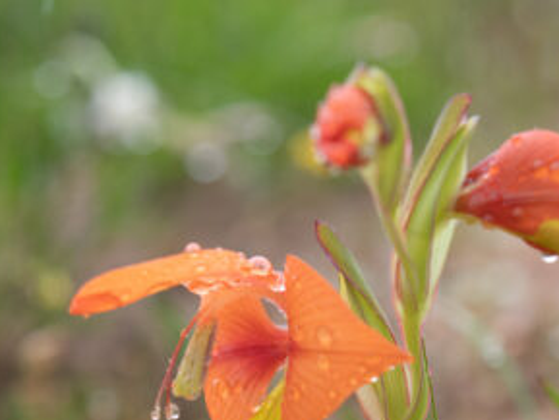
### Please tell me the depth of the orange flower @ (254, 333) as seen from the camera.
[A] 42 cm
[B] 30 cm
B

